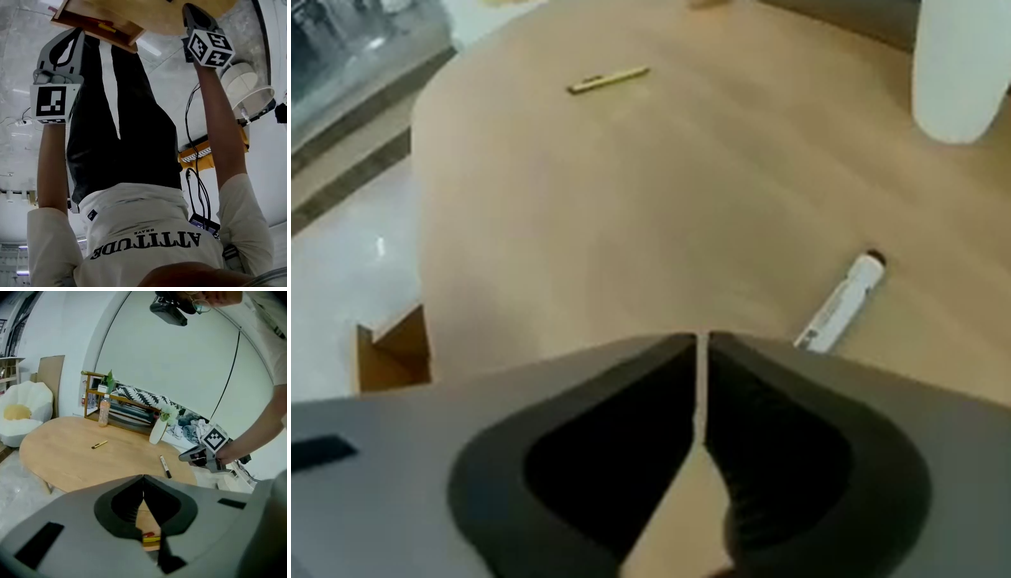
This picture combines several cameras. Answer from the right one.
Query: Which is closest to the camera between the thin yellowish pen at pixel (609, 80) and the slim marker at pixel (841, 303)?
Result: slim marker
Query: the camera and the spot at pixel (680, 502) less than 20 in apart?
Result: yes
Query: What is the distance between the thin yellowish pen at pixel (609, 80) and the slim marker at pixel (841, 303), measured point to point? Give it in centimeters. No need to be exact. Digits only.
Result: 35
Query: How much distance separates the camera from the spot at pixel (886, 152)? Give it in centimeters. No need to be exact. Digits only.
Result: 25
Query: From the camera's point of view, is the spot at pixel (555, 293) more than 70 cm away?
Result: no
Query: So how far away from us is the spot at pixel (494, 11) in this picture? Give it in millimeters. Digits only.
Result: 1155
